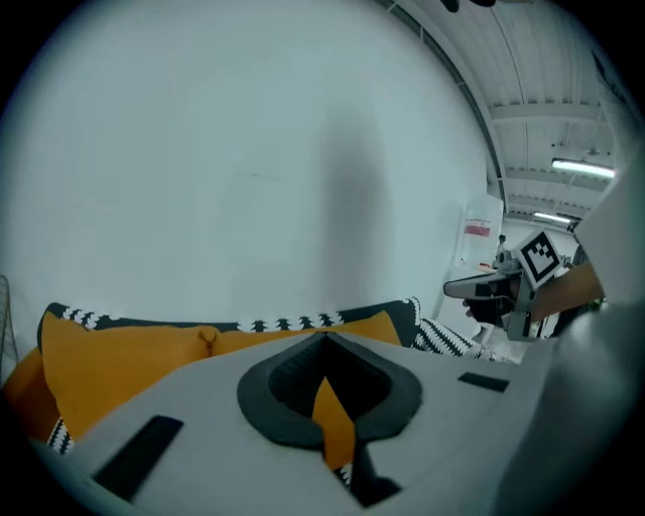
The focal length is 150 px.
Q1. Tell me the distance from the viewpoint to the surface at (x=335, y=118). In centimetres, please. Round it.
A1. Roughly 37 centimetres

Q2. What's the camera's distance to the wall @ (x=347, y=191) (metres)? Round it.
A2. Roughly 0.44 metres

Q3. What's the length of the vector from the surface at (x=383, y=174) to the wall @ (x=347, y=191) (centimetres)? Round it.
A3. Roughly 18 centimetres

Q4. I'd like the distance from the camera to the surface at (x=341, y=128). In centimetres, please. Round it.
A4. Roughly 38 centimetres

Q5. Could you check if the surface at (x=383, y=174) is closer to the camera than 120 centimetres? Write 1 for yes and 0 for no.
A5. 1

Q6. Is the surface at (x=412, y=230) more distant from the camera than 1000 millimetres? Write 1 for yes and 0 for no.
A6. 0

